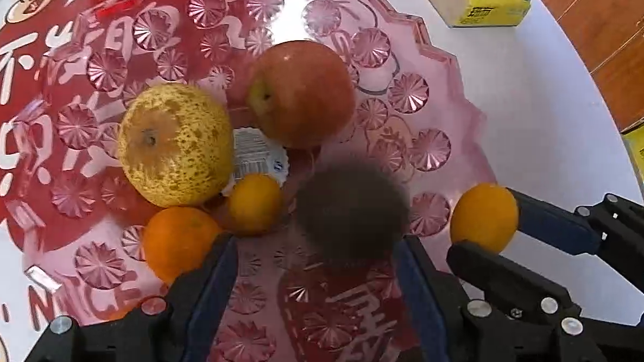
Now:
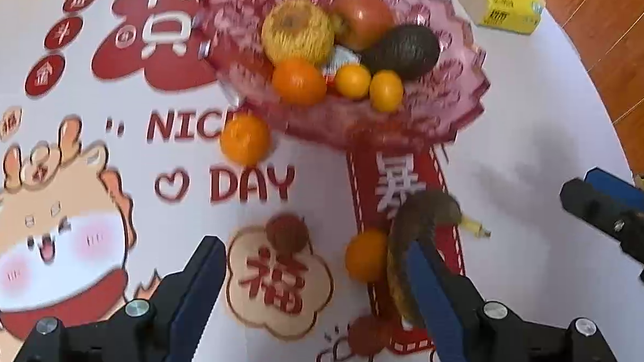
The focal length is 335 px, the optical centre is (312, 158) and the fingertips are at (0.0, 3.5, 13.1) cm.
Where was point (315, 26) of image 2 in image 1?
[190, 145]
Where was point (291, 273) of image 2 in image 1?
out of view
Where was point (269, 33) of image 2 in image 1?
[124, 164]
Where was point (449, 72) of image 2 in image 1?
[429, 155]
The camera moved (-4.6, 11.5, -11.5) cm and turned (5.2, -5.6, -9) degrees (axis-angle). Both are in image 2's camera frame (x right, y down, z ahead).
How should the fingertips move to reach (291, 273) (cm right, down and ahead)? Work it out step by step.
Same point in image 1: out of view, so can't triangulate
Depth ≈ 24.2 cm
Right of the camera ≈ -1.6 cm
Down from the camera ≈ 8.7 cm
Offset = (right, down, depth) − fingertips = (-1.6, 8.7, 24.2) − (0.0, 3.5, 13.1) = (-1.6, 5.2, 11.1) cm
Would closing now pinch that exact spot? no
